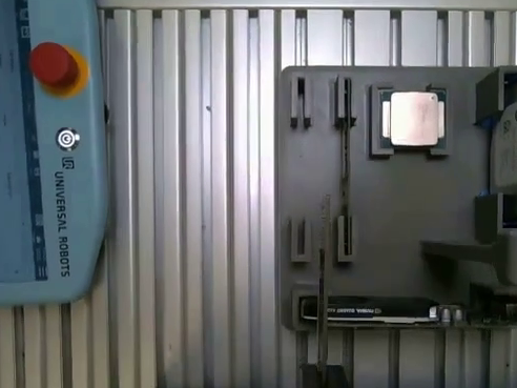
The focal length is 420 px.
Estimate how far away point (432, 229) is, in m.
0.342
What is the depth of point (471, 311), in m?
0.279
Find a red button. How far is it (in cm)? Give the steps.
Pixel: (53, 65)
Edge pixels: (54, 43), (54, 86)
Size in the image = 86 − 43 = 43 px
Real size ≈ 2.9 cm
Depth = focal length × real size ÷ size in the image = 420 × 2.9 ÷ 43 = 28.3 cm
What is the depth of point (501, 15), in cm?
34.5
